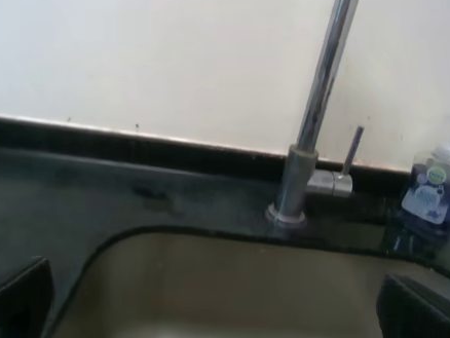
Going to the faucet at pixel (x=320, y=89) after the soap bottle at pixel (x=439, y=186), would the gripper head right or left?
Left
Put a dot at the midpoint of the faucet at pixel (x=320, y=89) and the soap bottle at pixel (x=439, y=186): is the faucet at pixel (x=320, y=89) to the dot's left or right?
Left
